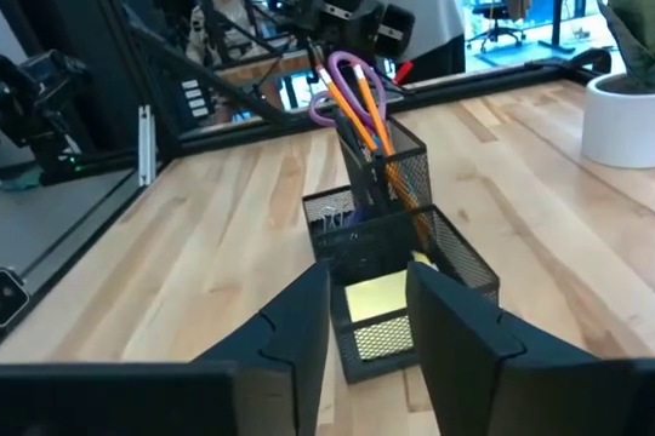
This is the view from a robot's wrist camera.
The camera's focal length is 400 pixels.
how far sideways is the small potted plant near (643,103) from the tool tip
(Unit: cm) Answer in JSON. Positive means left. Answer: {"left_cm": -27.1}
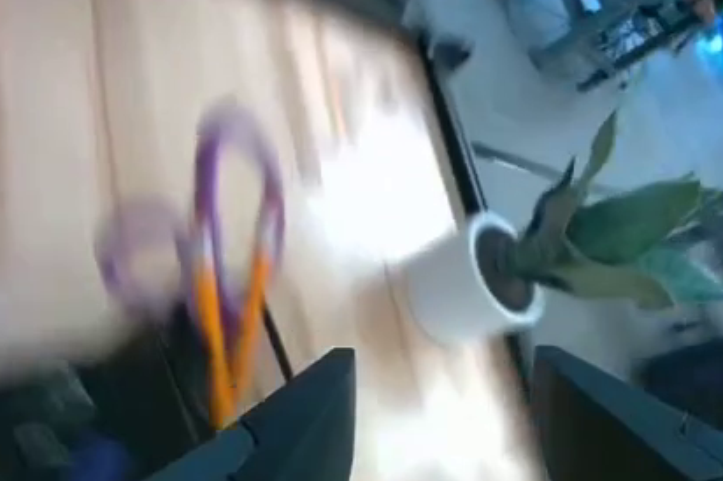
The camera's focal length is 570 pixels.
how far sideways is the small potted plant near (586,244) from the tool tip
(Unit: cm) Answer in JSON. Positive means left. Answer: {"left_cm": -11.8}
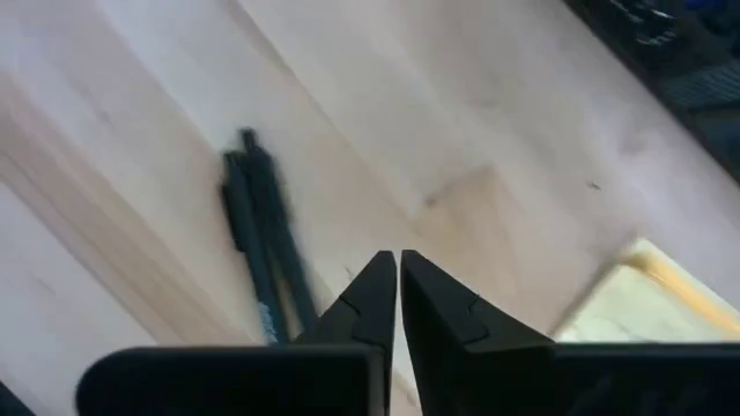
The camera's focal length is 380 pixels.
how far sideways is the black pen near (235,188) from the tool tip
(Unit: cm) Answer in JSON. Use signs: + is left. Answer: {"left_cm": 6.7}
